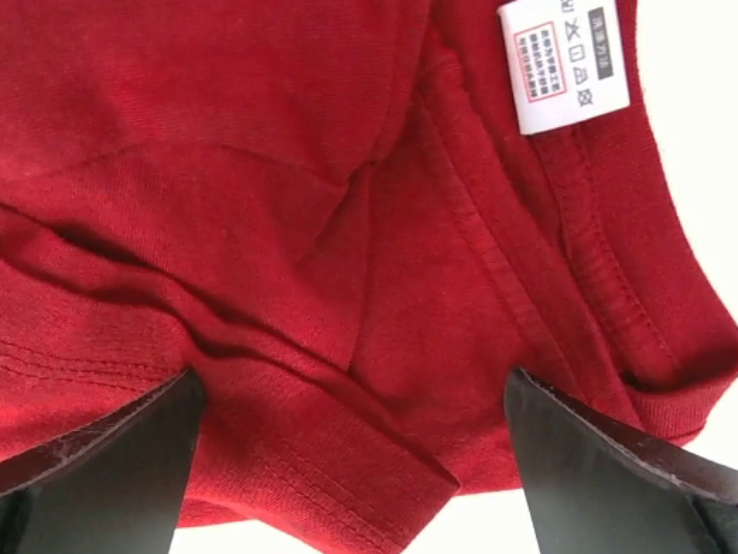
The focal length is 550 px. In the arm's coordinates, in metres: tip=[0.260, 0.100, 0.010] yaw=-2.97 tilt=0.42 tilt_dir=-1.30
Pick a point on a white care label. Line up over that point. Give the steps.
White care label: at (563, 34)
Where the gripper would land: (350, 385)
Offset right in the image ≈ 0.043 m
Offset up in the image ≈ 0.085 m
Image right, in the arm's axes = (cos(yaw), sin(yaw)) = (cos(-2.97), sin(-2.97)) = (-0.985, -0.171)
Image up, in the arm's axes = (-sin(yaw), cos(yaw)) = (0.171, -0.985)
Move = offset right · image right + offset up · image up = 0.043 · (-0.985, -0.171) + 0.085 · (0.171, -0.985) = (-0.028, -0.091) m
Target = tip + move = (0.260, 0.100) + (-0.028, -0.091) = (0.232, 0.009) m
Distance to move = √((-0.028)² + (-0.091)²) = 0.095 m
Lined up already (within 0.02 m)? 0.095 ≥ 0.02, so no
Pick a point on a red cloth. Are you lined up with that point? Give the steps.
Red cloth: at (265, 178)
Where the gripper would land: (350, 385)
Offset right in the image ≈ -0.017 m
Offset up in the image ≈ 0.058 m
Image right, in the arm's axes = (cos(yaw), sin(yaw)) = (cos(-2.97), sin(-2.97)) = (-0.985, -0.171)
Image up, in the arm's axes = (-sin(yaw), cos(yaw)) = (0.171, -0.985)
Move = offset right · image right + offset up · image up = -0.017 · (-0.985, -0.171) + 0.058 · (0.171, -0.985) = (0.027, -0.054) m
Target = tip + move = (0.260, 0.100) + (0.027, -0.054) = (0.287, 0.046) m
Distance to move = √(0.027² + (-0.054)²) = 0.060 m
Lined up (within 0.02 m)? 0.060 ≥ 0.02, so no
